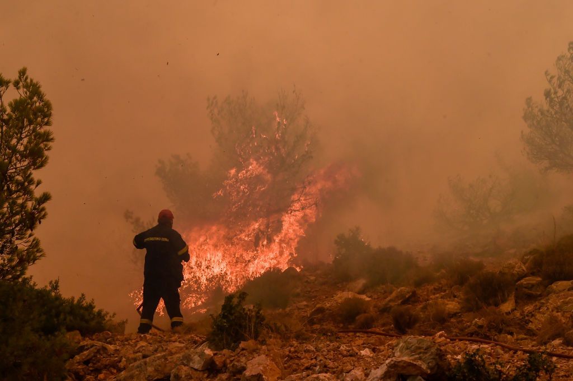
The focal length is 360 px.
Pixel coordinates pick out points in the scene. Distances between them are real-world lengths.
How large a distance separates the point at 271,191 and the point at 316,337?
87.0 ft

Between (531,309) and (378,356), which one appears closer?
(378,356)

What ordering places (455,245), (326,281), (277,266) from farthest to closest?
(455,245) > (277,266) > (326,281)

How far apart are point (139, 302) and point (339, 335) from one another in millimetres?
35310

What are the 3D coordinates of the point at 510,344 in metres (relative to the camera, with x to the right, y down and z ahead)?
(3.20, 2.19, 5.11)

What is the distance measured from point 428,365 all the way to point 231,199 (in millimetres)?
32816

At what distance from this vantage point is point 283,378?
4258 mm

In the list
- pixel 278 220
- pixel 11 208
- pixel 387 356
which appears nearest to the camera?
pixel 387 356

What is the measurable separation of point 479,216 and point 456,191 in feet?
14.6

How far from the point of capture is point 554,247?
838 cm

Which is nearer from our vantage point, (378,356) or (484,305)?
(378,356)

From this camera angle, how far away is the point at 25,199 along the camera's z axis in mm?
5586

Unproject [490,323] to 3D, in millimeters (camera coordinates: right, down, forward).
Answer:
(3466, 2258, 6090)

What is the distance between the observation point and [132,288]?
1780 inches

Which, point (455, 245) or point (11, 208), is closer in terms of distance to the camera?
point (11, 208)

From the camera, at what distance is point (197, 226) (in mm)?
36875

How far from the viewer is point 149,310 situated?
29.8 feet

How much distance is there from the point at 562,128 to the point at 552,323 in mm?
24894

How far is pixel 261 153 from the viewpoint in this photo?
33500 mm

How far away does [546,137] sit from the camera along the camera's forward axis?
25.2m

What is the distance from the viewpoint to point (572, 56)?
2497 cm

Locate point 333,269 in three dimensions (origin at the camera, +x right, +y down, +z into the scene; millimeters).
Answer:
(2007, 3337, 15211)

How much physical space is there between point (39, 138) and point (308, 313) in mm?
7376
